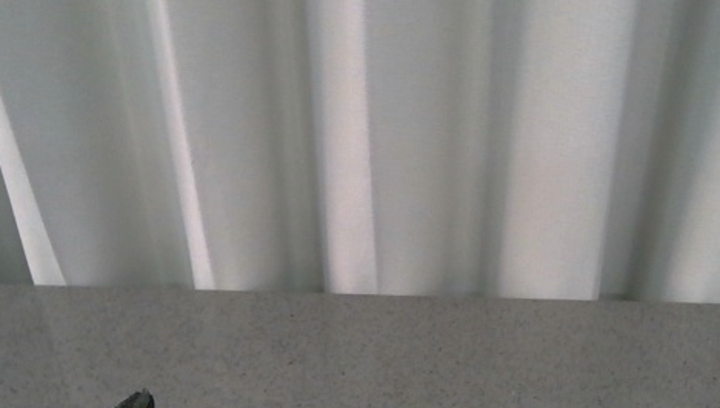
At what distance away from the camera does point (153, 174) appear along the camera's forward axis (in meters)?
0.559

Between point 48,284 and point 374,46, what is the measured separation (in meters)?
0.479

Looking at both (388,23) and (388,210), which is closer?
(388,23)

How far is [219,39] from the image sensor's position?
501 millimetres

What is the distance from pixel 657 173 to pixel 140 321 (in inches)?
23.06

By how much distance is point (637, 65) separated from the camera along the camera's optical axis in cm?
48.5

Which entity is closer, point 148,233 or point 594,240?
point 594,240

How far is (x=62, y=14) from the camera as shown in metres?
0.506

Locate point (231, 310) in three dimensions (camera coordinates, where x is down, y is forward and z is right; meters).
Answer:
(0.121, 0.528, -0.145)

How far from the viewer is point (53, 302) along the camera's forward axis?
546 millimetres

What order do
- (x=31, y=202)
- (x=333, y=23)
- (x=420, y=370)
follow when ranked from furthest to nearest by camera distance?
1. (x=31, y=202)
2. (x=333, y=23)
3. (x=420, y=370)

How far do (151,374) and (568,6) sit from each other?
516mm

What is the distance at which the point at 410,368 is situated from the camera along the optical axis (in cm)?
43.9

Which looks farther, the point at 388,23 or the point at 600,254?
the point at 600,254

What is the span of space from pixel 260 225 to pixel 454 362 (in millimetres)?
269

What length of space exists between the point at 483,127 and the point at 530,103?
4.9 cm

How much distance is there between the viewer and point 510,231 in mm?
536

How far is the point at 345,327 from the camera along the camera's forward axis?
1.634ft

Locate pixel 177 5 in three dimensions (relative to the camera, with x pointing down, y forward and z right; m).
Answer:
(-0.183, 0.487, -0.172)

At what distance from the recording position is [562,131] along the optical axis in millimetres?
498

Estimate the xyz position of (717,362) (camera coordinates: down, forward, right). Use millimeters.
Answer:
(152, 437, 346)

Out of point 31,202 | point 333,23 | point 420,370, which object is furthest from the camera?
point 31,202

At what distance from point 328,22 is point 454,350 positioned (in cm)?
33.9
